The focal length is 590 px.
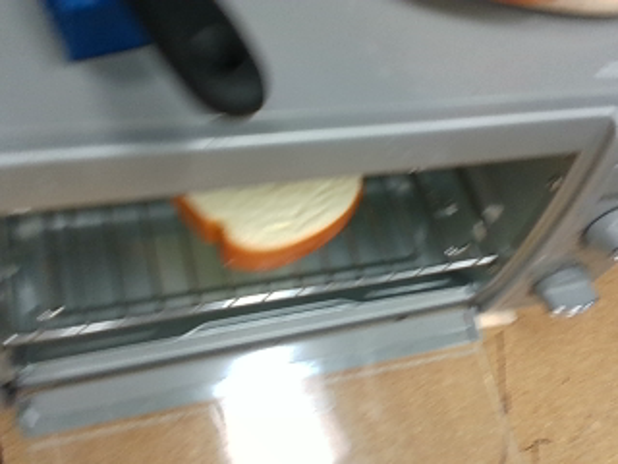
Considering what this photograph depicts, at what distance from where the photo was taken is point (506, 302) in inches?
15.45

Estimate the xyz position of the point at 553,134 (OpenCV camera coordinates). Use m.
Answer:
(0.105, -0.043, 0.267)

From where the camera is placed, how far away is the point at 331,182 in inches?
12.82

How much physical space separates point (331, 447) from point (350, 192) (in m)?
0.191

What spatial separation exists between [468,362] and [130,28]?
36.2 centimetres

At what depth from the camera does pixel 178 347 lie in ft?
1.099

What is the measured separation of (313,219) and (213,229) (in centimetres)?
5.3

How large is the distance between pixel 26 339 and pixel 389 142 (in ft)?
0.623

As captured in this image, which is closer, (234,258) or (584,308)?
(234,258)

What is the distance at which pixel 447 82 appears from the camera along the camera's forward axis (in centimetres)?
25.2

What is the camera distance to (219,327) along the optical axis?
0.344 meters

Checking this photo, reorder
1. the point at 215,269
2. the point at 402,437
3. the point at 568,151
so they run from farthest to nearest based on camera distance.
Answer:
the point at 402,437 > the point at 215,269 > the point at 568,151

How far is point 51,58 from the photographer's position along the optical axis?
21.2 centimetres

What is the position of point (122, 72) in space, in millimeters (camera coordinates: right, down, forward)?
(-71, -57, 215)

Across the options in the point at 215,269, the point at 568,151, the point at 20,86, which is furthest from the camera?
the point at 215,269

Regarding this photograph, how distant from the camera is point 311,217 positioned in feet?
1.027

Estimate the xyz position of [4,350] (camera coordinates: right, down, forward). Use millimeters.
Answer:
(-148, 56, 280)

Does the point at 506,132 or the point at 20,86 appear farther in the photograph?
the point at 506,132

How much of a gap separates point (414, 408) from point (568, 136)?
24.5 centimetres

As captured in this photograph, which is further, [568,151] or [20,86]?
[568,151]

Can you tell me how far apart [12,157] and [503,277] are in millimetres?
280

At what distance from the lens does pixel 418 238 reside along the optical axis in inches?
16.27

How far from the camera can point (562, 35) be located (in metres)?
0.283
